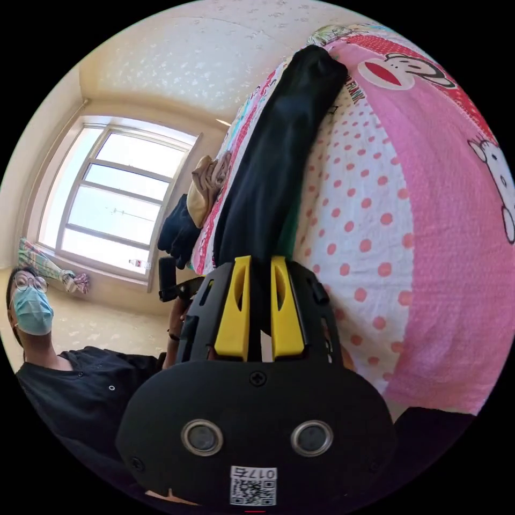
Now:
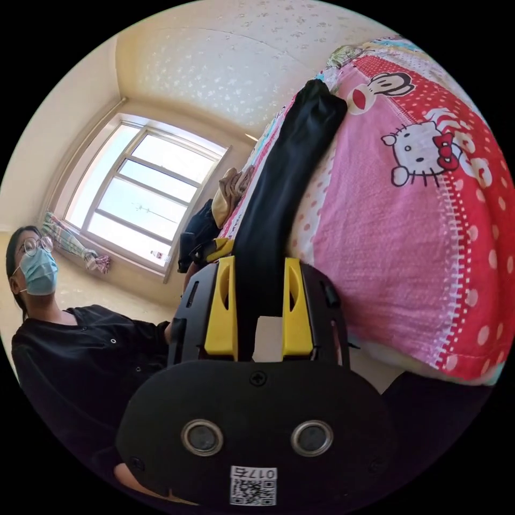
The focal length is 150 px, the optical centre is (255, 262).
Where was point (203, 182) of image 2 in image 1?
[174, 176]
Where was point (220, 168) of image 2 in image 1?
[191, 159]
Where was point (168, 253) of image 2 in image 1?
[147, 259]
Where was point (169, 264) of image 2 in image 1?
[150, 271]
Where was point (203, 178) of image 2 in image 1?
[174, 172]
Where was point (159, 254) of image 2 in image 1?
[138, 261]
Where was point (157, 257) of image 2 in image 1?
[137, 265]
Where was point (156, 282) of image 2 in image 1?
[140, 293]
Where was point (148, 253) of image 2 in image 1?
[126, 263]
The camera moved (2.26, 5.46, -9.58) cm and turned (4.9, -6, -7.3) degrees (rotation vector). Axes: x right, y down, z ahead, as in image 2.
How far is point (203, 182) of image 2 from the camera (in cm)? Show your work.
In image 1: (174, 176)
Lens distortion: too large to triangulate
Estimated depth ≈ 164.3 cm
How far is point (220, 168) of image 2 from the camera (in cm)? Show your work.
In image 1: (191, 159)
Lens distortion: too large to triangulate
Estimated depth ≈ 152.7 cm
